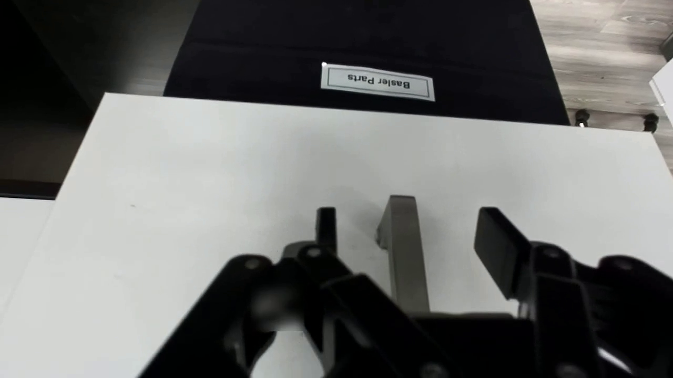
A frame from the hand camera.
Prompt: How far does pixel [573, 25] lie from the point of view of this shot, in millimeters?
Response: approximately 1718 millimeters

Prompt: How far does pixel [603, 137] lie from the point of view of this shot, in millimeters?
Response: approximately 249 millimeters

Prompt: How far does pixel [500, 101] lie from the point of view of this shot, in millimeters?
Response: approximately 317 millimeters

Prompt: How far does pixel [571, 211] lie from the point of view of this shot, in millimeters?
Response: approximately 220 millimeters

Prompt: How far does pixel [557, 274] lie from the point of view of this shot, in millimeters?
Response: approximately 110 millimeters

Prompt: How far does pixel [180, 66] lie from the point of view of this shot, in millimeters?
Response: approximately 303 millimeters

